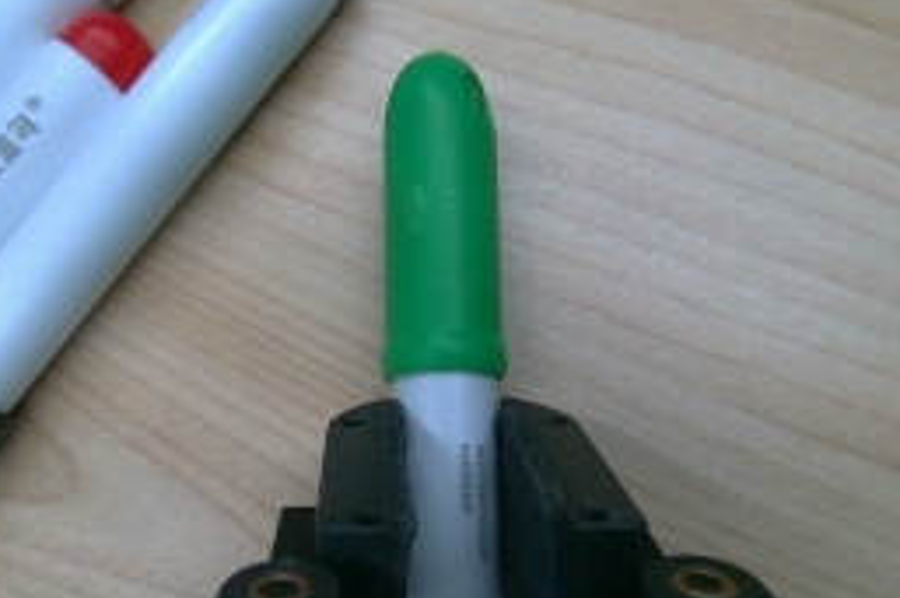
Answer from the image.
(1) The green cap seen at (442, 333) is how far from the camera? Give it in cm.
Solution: 9 centimetres
